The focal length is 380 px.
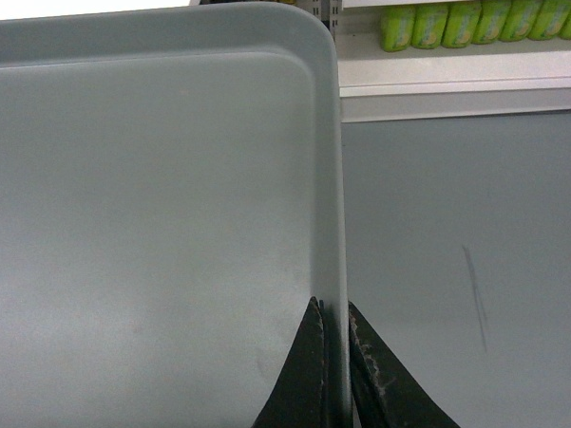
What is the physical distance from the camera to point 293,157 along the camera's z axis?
0.426 ft

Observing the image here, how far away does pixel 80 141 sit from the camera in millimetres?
147

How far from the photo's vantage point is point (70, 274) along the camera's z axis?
116mm

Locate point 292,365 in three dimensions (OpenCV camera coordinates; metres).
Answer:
(0.001, 0.029, 0.072)

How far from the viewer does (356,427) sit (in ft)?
0.262

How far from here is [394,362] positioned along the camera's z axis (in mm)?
73

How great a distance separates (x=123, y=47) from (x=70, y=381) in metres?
0.129

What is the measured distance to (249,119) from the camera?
141mm

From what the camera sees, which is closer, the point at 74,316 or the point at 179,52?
the point at 74,316

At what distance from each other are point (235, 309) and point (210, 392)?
0.022 meters

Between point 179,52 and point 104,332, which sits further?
point 179,52

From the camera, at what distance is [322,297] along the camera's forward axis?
0.095 metres

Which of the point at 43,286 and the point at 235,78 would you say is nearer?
the point at 43,286

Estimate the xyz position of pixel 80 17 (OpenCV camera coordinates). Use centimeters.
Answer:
(-8.2, -7.9, 15.5)

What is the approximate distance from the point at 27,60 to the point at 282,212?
0.463 ft

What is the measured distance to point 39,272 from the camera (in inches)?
4.61
